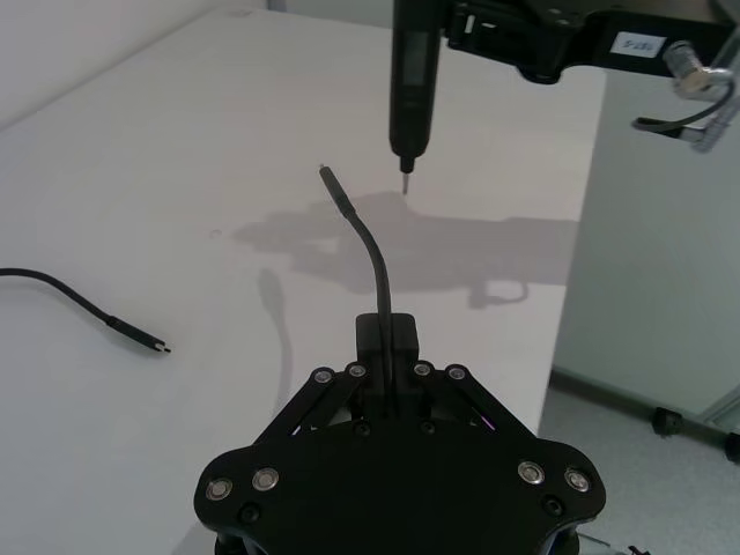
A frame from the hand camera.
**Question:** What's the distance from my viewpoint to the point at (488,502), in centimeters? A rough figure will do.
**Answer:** 9

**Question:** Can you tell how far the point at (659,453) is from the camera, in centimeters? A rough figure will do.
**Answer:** 118

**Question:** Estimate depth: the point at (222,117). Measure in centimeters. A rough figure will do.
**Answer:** 47

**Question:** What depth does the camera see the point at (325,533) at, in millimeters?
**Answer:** 87

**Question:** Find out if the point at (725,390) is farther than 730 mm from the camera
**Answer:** yes

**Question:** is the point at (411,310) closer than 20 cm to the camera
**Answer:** no

